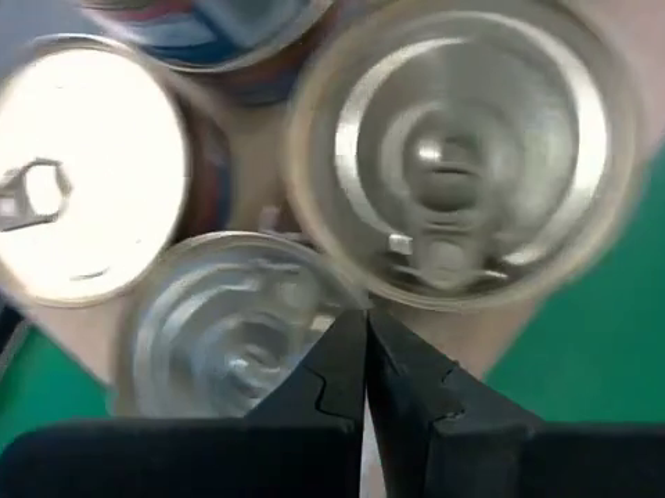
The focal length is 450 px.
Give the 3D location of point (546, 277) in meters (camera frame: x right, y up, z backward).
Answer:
(0.054, -0.007, -0.113)

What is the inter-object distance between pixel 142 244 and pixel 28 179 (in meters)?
0.048

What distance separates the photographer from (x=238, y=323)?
0.132 meters

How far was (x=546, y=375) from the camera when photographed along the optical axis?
191 mm

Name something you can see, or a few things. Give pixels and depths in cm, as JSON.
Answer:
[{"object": "tins", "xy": [463, 152], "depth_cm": 11.9}]

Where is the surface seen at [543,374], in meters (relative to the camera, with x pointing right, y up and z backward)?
(0.090, -0.054, -0.191)

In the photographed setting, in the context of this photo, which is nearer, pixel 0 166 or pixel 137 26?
pixel 137 26

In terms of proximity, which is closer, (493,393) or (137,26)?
(493,393)

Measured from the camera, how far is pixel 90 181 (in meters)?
0.142

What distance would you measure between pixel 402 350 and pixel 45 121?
13.7cm

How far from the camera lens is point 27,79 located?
145 mm

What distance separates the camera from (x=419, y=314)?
158mm

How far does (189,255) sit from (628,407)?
184 mm

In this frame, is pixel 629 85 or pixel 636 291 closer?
pixel 629 85

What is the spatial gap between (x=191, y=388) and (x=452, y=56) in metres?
0.119

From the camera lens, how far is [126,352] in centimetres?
13.7

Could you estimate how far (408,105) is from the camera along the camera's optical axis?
12.1 centimetres

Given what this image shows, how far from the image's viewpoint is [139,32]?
121mm
